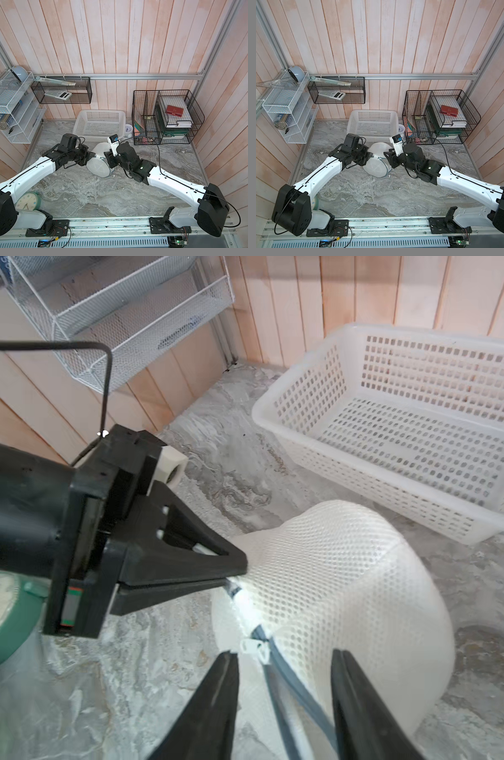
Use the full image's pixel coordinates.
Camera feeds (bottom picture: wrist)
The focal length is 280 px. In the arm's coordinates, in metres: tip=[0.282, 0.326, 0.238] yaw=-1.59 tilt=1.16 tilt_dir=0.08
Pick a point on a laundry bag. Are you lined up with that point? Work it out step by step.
Laundry bag: pixel (346, 570)
Spot straight below the gripper: (340, 721)
Offset right in the picture ≈ 0.023 m
Offset up in the picture ≈ 0.065 m
Picture right, in the arm's axes = (cos(yaw), sin(yaw)) = (cos(-1.59), sin(-1.59)) = (-0.019, -1.000)
Picture up, in the arm's axes = (-sin(yaw), cos(yaw)) = (1.000, -0.019)
Move = offset right × picture right + offset up × picture up = 0.023 × (-0.019, -1.000) + 0.065 × (1.000, -0.019) = (0.065, -0.024) m
New position = tip + move = (0.282, 0.326) + (0.065, -0.024) = (0.347, 0.302) m
Distance to move = √(0.065² + (-0.024)²) = 0.069 m
Lined up (within 0.02 m)? 0.069 ≥ 0.02, so no
